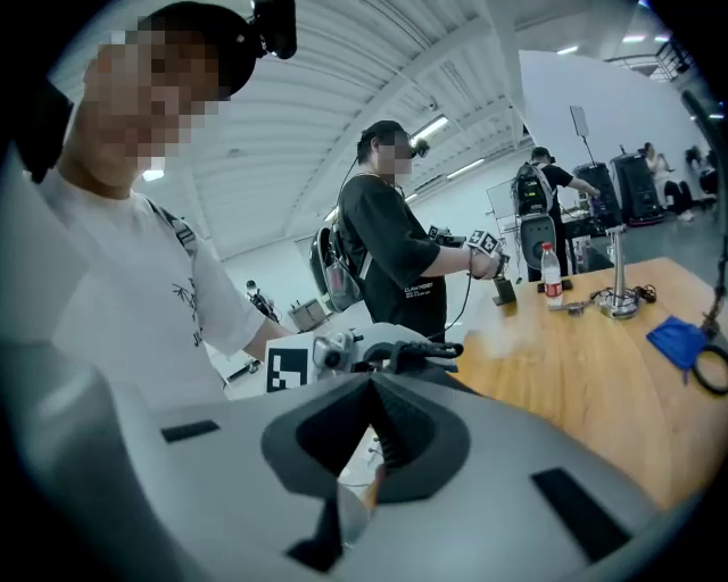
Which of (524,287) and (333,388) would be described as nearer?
(333,388)

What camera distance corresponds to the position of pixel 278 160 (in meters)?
1.832

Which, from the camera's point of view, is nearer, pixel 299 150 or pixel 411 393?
pixel 411 393

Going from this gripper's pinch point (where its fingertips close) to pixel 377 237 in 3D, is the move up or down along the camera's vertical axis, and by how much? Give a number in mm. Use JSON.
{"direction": "up", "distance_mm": 219}

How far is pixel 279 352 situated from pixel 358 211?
51.3cm

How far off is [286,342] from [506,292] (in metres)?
0.807

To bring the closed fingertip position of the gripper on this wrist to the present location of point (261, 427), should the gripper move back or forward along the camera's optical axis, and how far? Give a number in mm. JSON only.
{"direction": "back", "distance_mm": 65}

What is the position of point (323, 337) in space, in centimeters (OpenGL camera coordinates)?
(-5.2, -5.4, -18.3)

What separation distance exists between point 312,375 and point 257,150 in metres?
2.515

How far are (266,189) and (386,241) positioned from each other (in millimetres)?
2857

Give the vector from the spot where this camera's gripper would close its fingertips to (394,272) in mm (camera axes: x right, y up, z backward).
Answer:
(80, 104, -423)

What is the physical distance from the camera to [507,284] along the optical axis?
60.7 cm

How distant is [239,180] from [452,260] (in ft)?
9.034

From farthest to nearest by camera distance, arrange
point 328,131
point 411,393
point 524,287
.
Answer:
point 328,131 > point 524,287 > point 411,393

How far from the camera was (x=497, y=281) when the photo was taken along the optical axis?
0.633m

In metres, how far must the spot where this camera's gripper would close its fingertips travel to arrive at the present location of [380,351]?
0.071

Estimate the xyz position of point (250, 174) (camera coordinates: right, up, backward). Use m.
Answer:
(-1.616, 1.543, -1.783)

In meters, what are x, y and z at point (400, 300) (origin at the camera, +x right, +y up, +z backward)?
(0.113, -0.045, -0.636)

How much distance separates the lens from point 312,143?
1.833 metres

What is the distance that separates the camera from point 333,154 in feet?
6.994

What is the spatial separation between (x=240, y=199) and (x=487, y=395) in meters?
3.362

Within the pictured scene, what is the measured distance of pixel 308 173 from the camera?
245.2 cm

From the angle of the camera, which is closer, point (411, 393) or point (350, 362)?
point (411, 393)

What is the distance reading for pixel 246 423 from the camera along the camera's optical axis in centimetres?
4.2

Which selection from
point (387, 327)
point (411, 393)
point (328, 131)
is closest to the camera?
point (411, 393)

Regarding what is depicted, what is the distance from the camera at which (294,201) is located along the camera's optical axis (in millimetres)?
3084

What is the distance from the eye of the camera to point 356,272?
2.338ft
